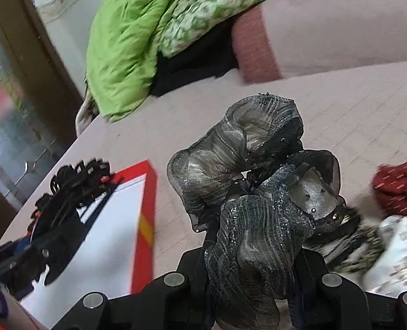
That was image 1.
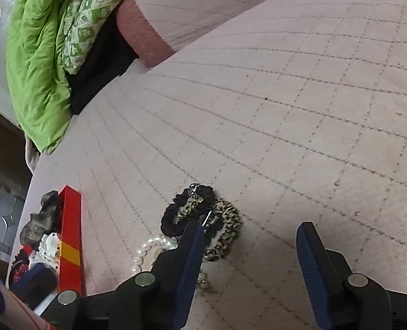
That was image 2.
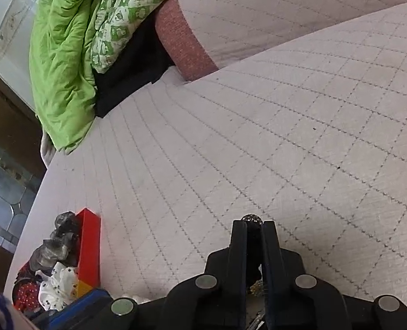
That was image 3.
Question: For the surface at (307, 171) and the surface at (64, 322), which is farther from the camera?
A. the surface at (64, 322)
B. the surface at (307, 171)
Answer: B.

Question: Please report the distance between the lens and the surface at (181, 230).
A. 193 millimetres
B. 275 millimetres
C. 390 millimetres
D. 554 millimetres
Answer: B.

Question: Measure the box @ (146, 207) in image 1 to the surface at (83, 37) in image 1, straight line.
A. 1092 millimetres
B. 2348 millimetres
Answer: A.

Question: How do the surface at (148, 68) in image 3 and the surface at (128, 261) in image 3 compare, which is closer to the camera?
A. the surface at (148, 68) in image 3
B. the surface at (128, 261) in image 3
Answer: B.

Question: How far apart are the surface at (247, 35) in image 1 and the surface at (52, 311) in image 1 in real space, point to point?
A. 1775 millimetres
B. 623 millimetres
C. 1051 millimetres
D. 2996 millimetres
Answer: B.

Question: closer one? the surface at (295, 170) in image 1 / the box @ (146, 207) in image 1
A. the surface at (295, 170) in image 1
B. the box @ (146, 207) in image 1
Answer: A.

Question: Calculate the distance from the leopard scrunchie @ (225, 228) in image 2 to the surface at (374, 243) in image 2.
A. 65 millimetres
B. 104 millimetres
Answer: B.

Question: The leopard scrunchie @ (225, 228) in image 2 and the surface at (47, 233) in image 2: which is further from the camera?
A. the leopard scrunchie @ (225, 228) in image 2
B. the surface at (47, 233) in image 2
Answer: B.

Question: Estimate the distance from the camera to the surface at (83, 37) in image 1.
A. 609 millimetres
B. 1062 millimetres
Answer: B.

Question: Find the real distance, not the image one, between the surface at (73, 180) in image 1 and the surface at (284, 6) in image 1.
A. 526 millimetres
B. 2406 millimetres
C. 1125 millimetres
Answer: A.

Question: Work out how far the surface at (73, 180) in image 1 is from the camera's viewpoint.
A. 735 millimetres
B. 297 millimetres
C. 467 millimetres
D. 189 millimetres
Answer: D.

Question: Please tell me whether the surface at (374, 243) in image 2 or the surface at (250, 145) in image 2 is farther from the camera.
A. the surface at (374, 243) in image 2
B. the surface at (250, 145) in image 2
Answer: B.

